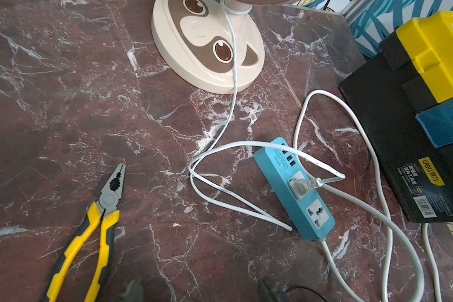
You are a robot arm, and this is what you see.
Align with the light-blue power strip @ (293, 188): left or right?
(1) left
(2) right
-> 2
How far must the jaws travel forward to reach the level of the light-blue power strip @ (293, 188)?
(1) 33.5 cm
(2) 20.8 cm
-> 2
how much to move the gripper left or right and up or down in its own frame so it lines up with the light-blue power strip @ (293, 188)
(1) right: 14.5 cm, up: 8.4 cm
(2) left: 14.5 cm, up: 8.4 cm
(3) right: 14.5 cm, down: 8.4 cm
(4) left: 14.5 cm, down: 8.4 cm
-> 3
